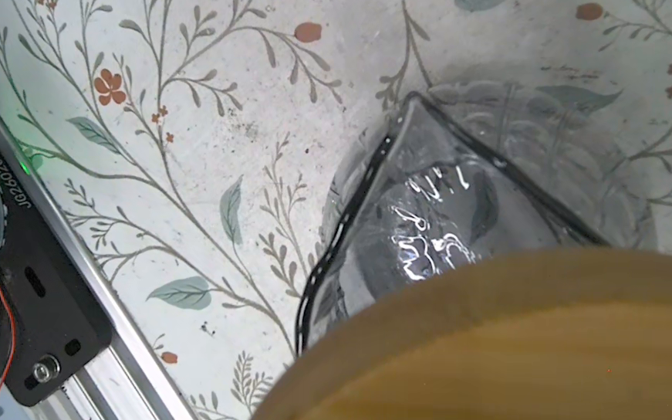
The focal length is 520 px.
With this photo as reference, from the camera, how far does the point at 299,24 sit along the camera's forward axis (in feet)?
0.66

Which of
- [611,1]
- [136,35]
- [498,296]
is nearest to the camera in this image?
[498,296]

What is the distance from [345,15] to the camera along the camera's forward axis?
0.20 meters

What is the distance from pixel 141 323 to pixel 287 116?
12.1 centimetres

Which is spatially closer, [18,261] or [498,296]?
[498,296]

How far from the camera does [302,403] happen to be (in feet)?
0.21

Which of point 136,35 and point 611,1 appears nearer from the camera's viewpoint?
point 611,1

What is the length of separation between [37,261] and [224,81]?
5.03 inches

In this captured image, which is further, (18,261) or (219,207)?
(18,261)

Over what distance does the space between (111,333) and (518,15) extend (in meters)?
0.23

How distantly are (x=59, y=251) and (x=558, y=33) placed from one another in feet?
0.79

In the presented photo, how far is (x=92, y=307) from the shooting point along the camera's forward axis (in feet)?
0.84

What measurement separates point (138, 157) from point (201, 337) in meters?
0.08

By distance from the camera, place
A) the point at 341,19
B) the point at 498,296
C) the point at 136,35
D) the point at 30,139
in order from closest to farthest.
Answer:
the point at 498,296
the point at 341,19
the point at 136,35
the point at 30,139

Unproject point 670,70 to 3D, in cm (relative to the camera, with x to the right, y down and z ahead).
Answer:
(11.1, -4.4, 17.0)

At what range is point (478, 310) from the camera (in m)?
0.06

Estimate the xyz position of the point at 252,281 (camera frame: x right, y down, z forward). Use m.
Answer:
(-0.037, 0.028, 0.232)

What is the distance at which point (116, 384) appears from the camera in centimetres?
26.8

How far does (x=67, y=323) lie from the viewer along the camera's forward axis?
0.26 meters

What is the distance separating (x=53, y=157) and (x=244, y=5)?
0.392ft

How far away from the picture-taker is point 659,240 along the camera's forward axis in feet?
0.60

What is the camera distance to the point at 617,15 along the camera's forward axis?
6.69 inches

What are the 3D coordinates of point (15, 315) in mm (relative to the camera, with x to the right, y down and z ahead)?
(-160, 48, 264)
